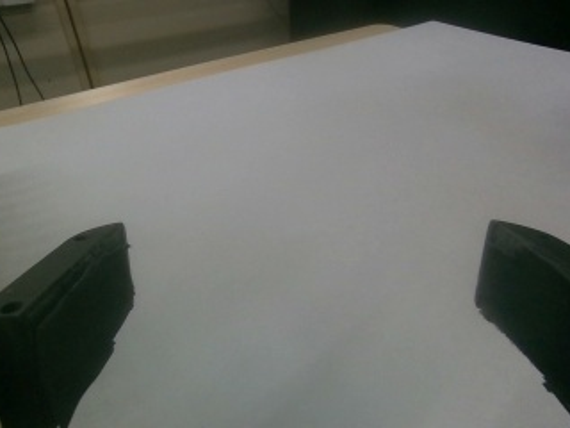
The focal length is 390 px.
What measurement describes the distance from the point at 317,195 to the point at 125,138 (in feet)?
0.568

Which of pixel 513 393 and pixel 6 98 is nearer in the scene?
pixel 513 393

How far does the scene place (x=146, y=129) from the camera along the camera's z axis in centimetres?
33.0

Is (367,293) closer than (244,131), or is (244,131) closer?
(367,293)

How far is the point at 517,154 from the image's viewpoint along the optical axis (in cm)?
31.1

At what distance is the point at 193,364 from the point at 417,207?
16.9cm

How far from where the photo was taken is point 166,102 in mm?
372

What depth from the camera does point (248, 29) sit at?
166.3cm

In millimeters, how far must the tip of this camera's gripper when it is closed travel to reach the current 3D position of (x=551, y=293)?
61

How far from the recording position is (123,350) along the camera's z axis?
172mm

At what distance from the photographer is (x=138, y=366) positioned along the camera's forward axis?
0.546ft

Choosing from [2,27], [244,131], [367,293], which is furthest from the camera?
[2,27]

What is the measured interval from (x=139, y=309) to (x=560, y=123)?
1.238 ft

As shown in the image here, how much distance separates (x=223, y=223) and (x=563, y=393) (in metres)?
0.190

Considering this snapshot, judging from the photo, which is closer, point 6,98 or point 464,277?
point 464,277

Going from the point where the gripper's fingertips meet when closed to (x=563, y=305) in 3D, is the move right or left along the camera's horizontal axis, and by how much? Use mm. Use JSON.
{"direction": "right", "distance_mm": 47}

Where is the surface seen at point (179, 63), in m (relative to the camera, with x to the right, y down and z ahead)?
(-0.426, -0.604, 1.526)

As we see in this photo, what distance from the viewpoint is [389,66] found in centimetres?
45.0

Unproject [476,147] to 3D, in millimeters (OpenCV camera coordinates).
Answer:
(153, -54, 317)

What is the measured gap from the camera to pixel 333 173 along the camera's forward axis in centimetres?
28.4

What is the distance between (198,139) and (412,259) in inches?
7.61

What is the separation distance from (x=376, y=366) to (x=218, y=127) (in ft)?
0.779

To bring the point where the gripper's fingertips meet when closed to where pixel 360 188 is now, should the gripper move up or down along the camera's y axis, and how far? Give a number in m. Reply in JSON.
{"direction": "up", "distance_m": 0.025}

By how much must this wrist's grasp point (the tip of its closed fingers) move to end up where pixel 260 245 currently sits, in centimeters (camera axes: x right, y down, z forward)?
(-1.8, 1.1, 11.3)

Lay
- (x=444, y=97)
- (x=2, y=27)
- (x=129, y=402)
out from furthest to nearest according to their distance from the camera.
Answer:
(x=2, y=27) → (x=444, y=97) → (x=129, y=402)

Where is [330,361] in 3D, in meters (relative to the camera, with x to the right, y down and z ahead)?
(0.020, 0.065, 0.172)

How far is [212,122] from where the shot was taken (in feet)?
1.120
